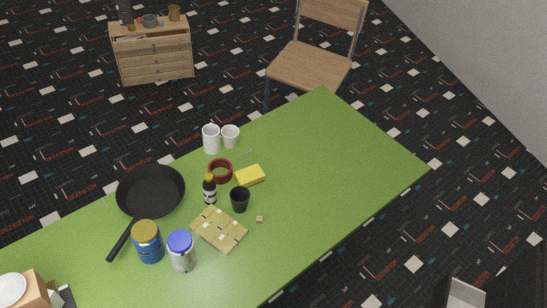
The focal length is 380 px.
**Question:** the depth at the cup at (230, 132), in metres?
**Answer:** 1.6

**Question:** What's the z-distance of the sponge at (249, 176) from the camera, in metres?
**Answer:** 1.4

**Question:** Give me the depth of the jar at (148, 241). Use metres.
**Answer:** 1.1

